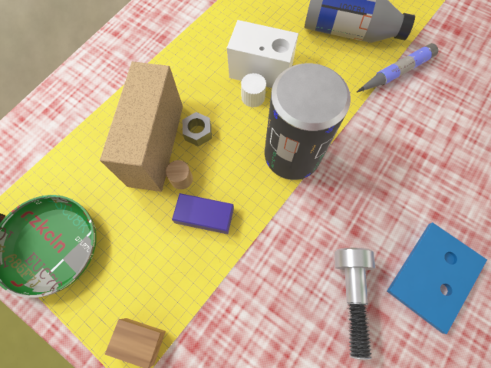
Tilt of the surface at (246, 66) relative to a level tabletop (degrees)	90
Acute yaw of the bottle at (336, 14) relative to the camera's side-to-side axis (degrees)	16
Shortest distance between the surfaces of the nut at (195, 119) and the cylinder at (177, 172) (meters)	0.032
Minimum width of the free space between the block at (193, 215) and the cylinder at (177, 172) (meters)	0.010
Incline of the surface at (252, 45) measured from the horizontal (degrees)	0
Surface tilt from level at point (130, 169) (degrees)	90
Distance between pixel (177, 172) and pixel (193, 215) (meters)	0.050
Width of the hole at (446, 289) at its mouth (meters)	0.012
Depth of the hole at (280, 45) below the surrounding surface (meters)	0.012
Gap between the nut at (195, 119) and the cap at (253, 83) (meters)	0.050
